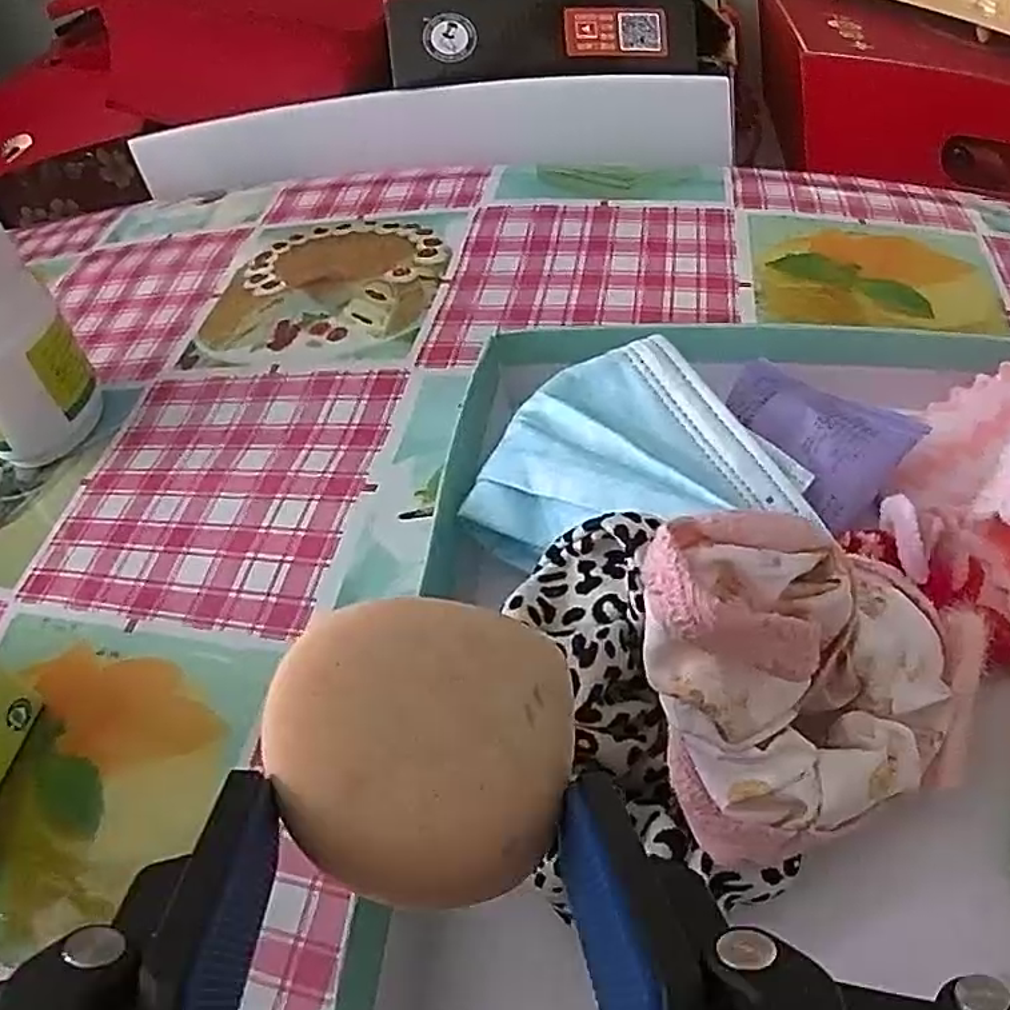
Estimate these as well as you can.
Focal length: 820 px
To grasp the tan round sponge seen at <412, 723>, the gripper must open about 0.044 meters.
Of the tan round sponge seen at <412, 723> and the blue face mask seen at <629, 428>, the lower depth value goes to the tan round sponge.
